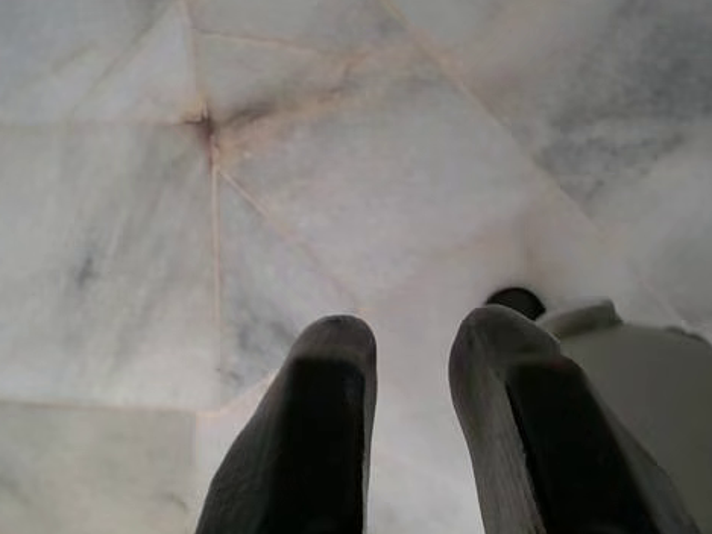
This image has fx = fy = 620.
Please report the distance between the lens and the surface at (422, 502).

Roughly 660 millimetres

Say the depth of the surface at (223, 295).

Roughly 696 millimetres

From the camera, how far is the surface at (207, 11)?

Roughly 684 millimetres

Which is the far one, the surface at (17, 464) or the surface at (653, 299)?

The surface at (17, 464)

